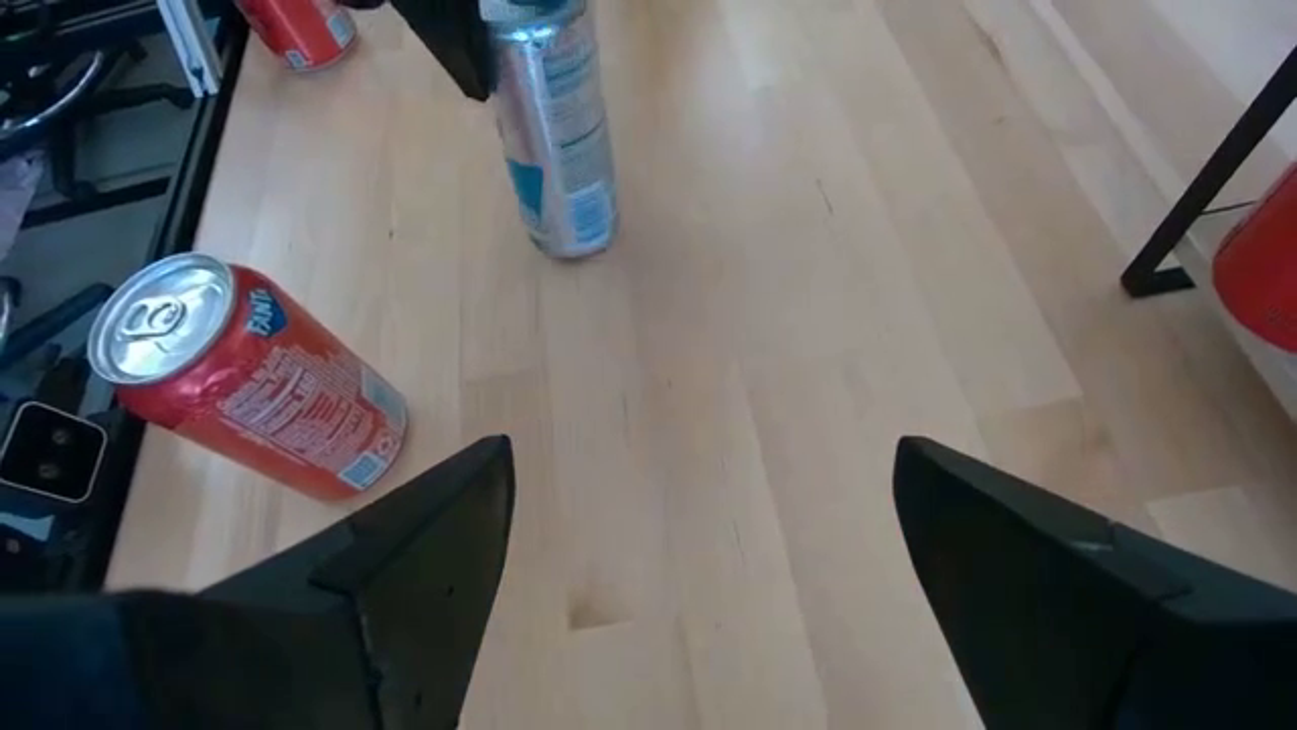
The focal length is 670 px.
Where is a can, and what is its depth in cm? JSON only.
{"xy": [223, 363], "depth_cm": 22.4}
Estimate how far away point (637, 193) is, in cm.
38.3
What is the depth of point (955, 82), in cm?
38.3
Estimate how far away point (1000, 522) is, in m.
0.08
